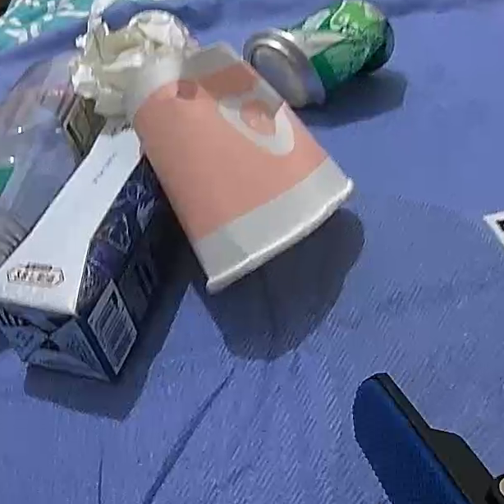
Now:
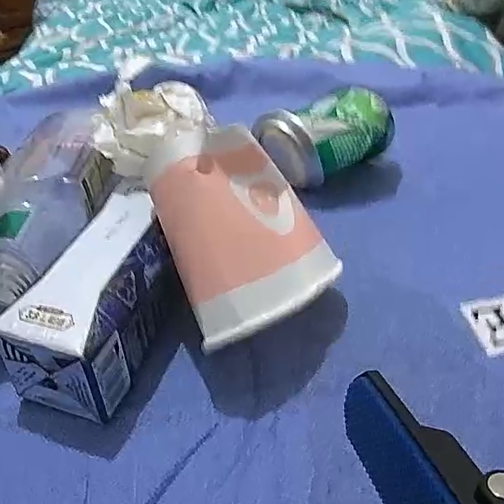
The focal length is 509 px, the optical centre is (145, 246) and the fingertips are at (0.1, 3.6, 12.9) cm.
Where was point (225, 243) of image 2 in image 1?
[220, 171]
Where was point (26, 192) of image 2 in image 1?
[12, 147]
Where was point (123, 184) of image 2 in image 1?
[109, 124]
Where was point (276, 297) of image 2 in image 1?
[282, 224]
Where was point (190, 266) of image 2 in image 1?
[185, 201]
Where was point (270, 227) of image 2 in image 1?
[267, 149]
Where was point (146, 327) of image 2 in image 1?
[147, 271]
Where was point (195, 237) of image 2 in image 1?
[187, 169]
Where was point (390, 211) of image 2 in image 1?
[397, 124]
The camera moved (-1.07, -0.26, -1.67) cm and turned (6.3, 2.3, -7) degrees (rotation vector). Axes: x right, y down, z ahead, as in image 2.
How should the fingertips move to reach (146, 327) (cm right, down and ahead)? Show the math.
Same point in image 1: (147, 271)
Lens distortion: small
Without the rotation = (147, 271) rotated by (-6.3, -2.3, 7) degrees = (120, 326)
Shift in x = 120 - 146 = -26 px
Pixels from centre = 120 - 145 = -25 px
Depth = (focal length * move right - pixels from centre * move ahead) / shift = (509 * (-1.07) - (-25) * (-1.67)) / (-26) = (-544.63 - 41.75) / (-26) = -586.38 / (-26) = 22.6 cm
Right of the camera = (x - centre x) * depth / focal length = (146 - 145) * 22.6 / 509 = 0.0 cm
Down from the camera = (y - centre y) * depth / focal length = (327 - 246) * 22.6 / 509 = 3.6 cm
From the fingertips = (right, down, depth) - fingertips = (0.0, 3.6, 22.6) - (0.1, 3.6, 12.9) = (-0.1, 0.0, 9.7) cm
Would the fingertips close on that exact spot? no
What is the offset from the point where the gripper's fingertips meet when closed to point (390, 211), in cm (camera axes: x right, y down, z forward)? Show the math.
Same point in image 1: (397, 124)
Lens distortion: too large to triangulate
Depth ≈ 30.3 cm
Right of the camera ≈ 15.9 cm
Down from the camera ≈ -2.3 cm
From the fingertips = (right, down, depth) - fingertips = (15.9, -2.3, 30.3) - (0.1, 3.6, 12.9) = (15.8, -5.9, 17.4) cm
Would the fingertips close on that exact spot? no
